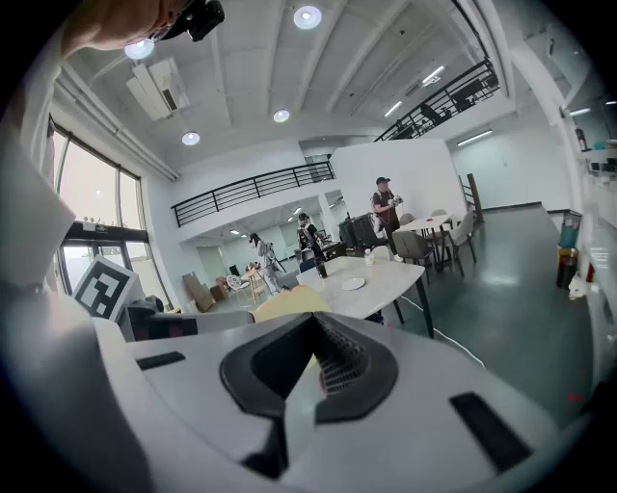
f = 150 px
The range from the camera to the plate at (353, 284) is 0.92 meters.
The segment joining the plate at (353, 284) and pixel (205, 280) has a length of 5.76 meters.
From the viewpoint of this photo, pixel (370, 181) is 3.73 meters away.
